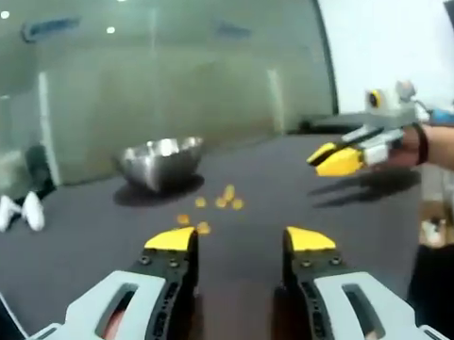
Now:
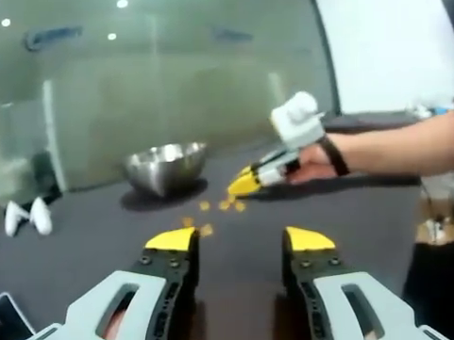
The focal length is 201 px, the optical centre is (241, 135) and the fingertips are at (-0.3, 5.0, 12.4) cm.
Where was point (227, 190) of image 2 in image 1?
[223, 187]
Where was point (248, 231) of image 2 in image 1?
[247, 230]
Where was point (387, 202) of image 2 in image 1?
[388, 203]
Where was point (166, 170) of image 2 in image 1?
[162, 165]
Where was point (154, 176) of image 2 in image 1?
[149, 171]
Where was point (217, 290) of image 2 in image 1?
[215, 287]
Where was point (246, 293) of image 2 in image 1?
[246, 295]
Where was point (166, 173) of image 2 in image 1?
[162, 168]
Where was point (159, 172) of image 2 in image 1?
[154, 167]
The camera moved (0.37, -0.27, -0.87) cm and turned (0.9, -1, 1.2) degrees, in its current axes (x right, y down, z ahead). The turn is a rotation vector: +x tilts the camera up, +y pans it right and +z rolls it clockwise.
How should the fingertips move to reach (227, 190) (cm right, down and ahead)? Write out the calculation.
Same point in image 1: (223, 187)
Lens distortion: small
Corrected for the turn = (223, 187) rotated by (-0.9, 1, -1.2) degrees = (228, 191)
Shift in x = 228 - 227 = 1 px, too small to triangulate
Estimated depth ≈ 38.5 cm
Right of the camera ≈ -2.9 cm
Down from the camera ≈ 11.0 cm
Offset = (right, down, depth) - fingertips = (-2.9, 11.0, 38.5) - (-0.3, 5.0, 12.4) = (-2.6, 6.0, 26.1) cm
Between the fingers? no
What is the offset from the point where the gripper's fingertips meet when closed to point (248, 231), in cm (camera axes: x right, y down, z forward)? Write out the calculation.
Same point in image 1: (247, 230)
Lens distortion: small
Corrected for the turn = (247, 230) rotated by (-0.9, 1, -1.2) degrees = (253, 234)
Shift in x = 253 - 248 = 5 px, too small to triangulate
Estimated depth ≈ 23.5 cm
Right of the camera ≈ 0.9 cm
Down from the camera ≈ 12.3 cm
Offset = (right, down, depth) - fingertips = (0.9, 12.3, 23.5) - (-0.3, 5.0, 12.4) = (1.2, 7.3, 11.1) cm
Between the fingers? no
